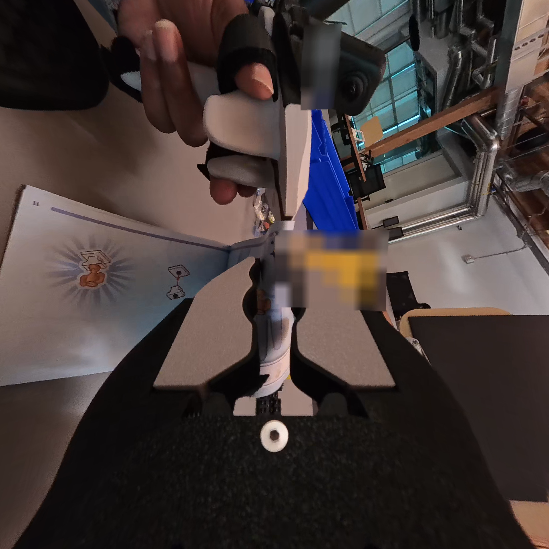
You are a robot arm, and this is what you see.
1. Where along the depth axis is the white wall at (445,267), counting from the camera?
4446 mm
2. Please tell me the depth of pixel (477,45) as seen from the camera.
3683 mm
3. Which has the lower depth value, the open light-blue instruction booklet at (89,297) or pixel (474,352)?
the open light-blue instruction booklet at (89,297)
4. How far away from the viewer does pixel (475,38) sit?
3809 mm
